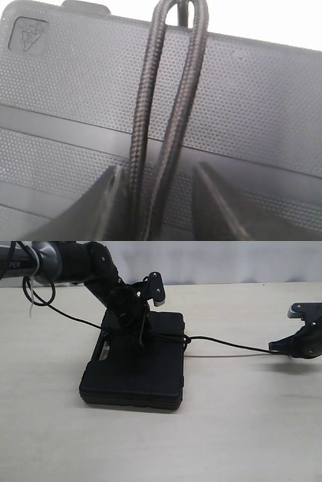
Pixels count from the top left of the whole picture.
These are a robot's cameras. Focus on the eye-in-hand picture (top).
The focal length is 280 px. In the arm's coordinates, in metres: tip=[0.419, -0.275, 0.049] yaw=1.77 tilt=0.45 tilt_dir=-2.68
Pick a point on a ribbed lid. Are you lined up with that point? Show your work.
Ribbed lid: pixel (260, 107)
Where the gripper would land: (163, 191)
Gap right in the image: about 0.047 m
Gap up in the image: about 0.041 m
Image right, in the arm's axes = (cos(yaw), sin(yaw)) = (cos(1.77), sin(1.77)) = (-0.198, 0.980)
Image up, in the arm's axes = (-sin(yaw), cos(yaw)) = (-0.980, -0.198)
Move = gap right * image right + gap up * image up = 0.047 * (-0.198, 0.980) + 0.041 * (-0.980, -0.198) = (-0.049, 0.038) m
Goal = tip + move = (0.419, -0.275) + (-0.049, 0.038) = (0.370, -0.237) m
Distance to move = sqrt((-0.049)^2 + 0.038^2) = 0.062 m
Lined up (within 0.02 m)? 0.062 >= 0.02, so no
